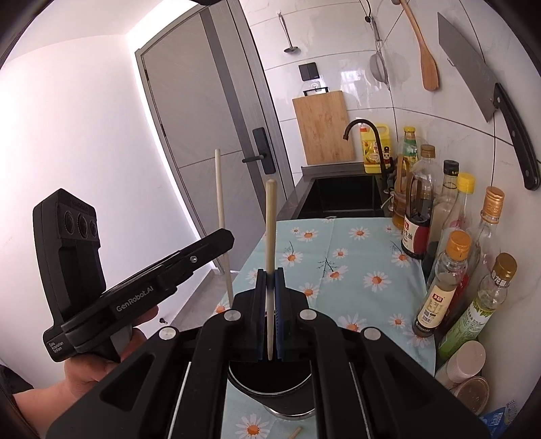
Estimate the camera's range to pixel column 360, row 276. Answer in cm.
42.2cm.

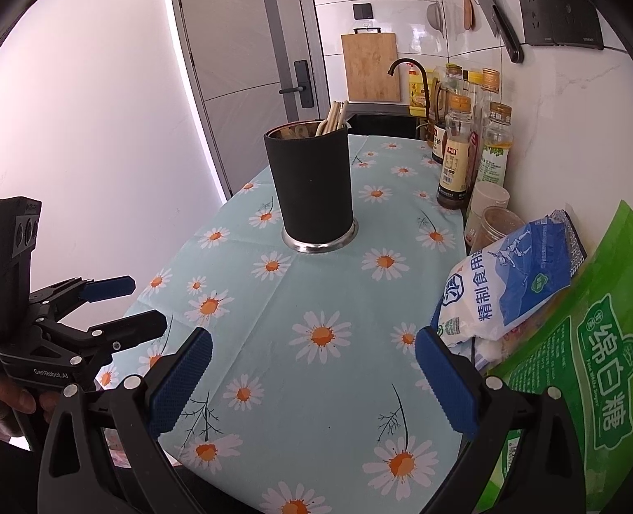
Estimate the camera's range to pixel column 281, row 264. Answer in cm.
35.3cm.

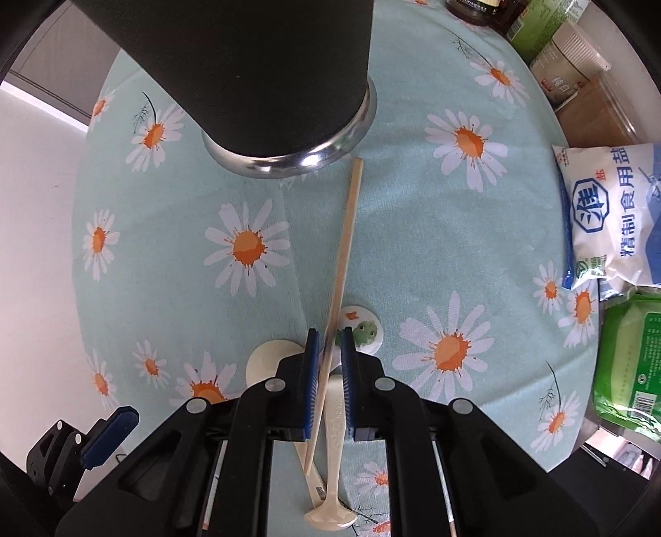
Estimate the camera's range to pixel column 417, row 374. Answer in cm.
13.4cm.

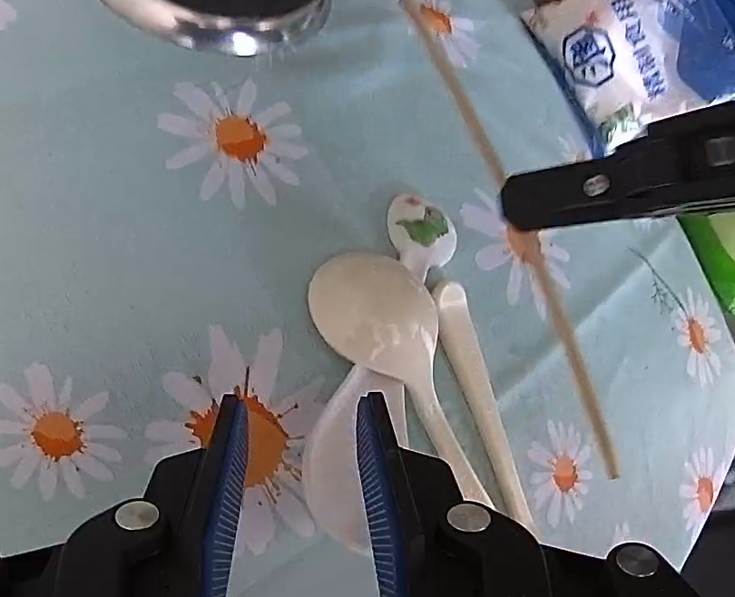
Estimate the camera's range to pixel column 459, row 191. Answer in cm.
23.8cm.

